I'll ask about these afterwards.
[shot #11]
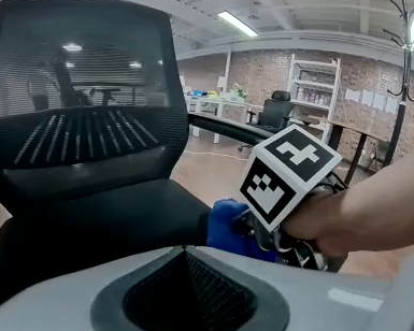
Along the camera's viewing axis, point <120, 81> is 32cm out.
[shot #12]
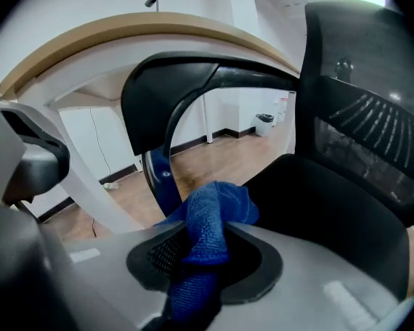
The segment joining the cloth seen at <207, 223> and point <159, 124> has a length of 9cm.
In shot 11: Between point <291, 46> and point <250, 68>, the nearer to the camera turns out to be point <291, 46>.
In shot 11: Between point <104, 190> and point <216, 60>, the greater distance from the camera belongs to point <216, 60>.
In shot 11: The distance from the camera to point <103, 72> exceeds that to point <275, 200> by 15cm.
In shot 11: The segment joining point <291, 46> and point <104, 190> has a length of 511cm.
